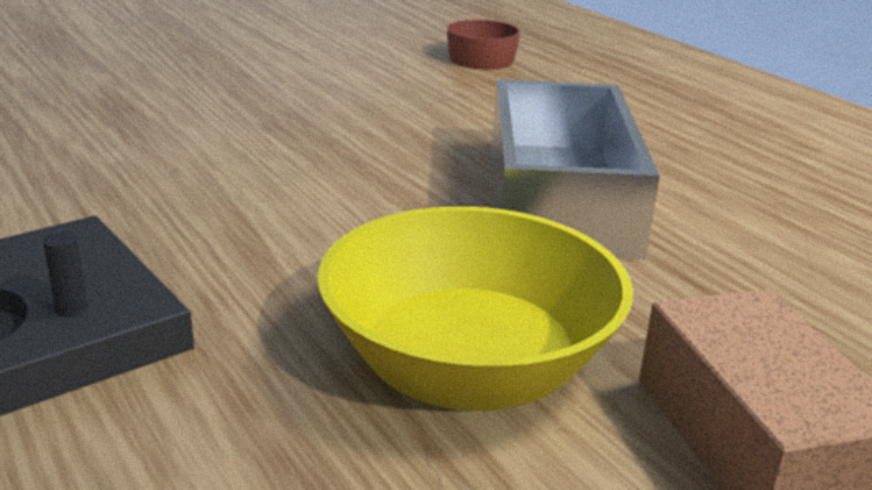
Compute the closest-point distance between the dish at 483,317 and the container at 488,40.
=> 27.8 centimetres.
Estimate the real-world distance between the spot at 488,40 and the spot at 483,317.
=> 31.8 centimetres.
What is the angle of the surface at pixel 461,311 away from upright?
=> 90°.
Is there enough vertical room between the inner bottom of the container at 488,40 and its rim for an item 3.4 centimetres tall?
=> No.
